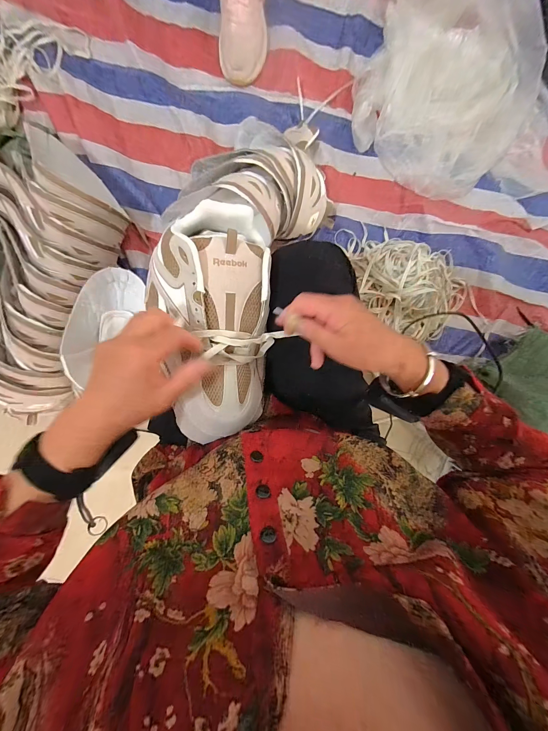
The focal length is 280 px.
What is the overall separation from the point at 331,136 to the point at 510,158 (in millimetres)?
452

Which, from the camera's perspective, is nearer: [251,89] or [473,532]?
[473,532]

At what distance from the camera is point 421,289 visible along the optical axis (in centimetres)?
61.9

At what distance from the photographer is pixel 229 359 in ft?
1.093

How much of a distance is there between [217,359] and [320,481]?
17.1cm

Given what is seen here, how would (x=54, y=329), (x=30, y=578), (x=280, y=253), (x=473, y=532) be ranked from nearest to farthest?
(x=473, y=532) → (x=30, y=578) → (x=280, y=253) → (x=54, y=329)

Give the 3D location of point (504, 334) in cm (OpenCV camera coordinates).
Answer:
(61.7, -8.4, 75.0)

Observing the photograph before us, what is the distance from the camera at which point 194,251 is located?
28.9 cm

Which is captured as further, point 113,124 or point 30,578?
point 113,124

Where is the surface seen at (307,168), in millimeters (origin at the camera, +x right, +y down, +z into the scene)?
(64, -379, 540)

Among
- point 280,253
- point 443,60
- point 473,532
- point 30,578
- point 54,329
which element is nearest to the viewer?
point 473,532

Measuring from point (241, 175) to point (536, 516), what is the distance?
24.35 inches

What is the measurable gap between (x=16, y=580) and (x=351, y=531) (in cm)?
28.6

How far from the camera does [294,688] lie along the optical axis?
0.143 meters

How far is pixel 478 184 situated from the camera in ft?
2.308

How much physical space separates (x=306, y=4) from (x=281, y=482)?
39.07 inches

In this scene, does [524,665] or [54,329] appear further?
[54,329]

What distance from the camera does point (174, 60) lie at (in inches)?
25.01

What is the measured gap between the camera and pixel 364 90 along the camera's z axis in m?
0.614

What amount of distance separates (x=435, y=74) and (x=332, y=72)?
22.5cm

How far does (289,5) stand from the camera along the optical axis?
62.6cm

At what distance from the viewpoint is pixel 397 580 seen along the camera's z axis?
157mm

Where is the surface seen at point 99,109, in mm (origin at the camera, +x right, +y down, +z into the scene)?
(-388, -567, 624)
